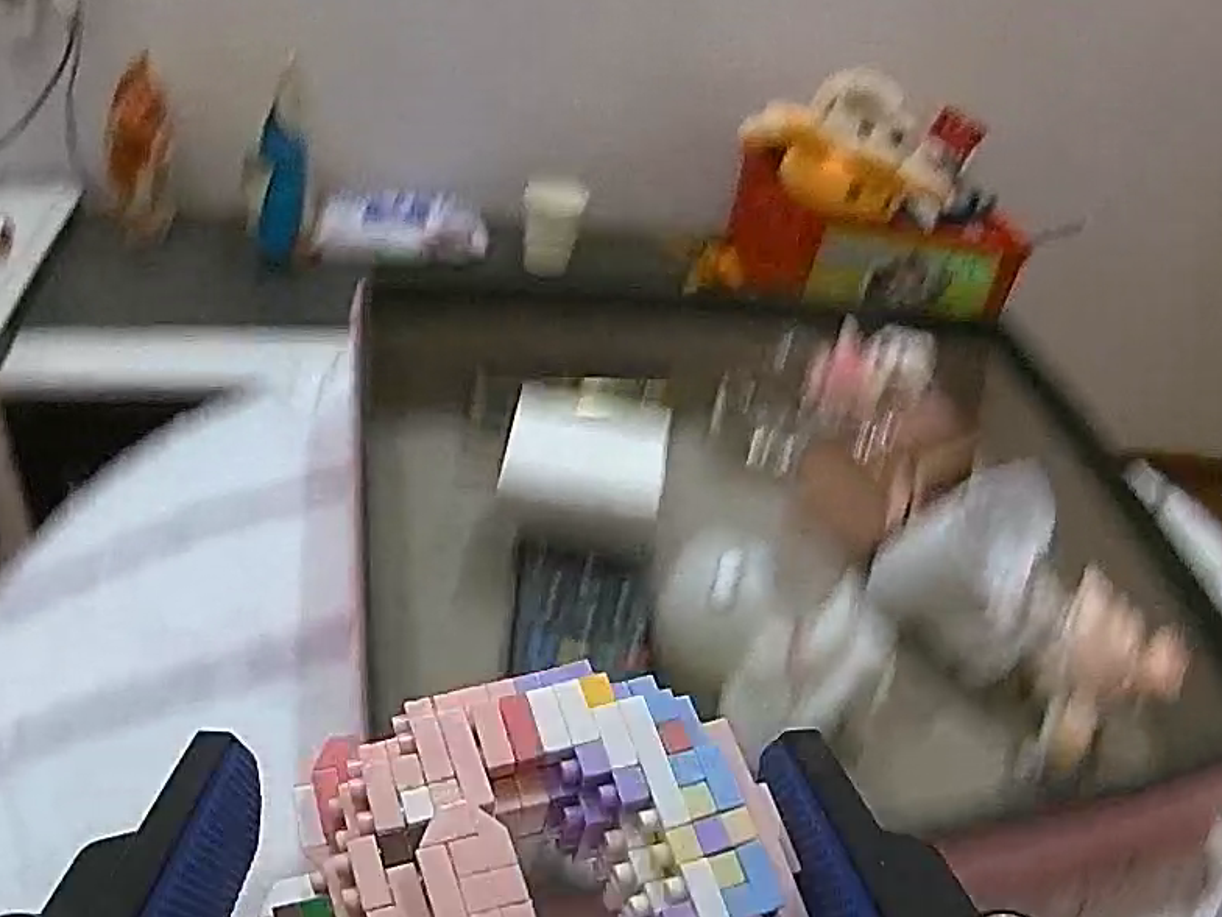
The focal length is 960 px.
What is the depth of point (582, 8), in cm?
102.6
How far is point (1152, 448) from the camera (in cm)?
162.5
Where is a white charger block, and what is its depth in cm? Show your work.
Position in the image: (579, 476)
Edges: (504, 456), (663, 484)
Size in the image = √((663 − 504)² + (484 − 456)²) = 161 px
Physical size ≈ 5.0 cm
Distance = focal length × physical size / size in the image = 960 × 5.0 / 161 = 29.8 cm
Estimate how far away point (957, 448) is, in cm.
33.1
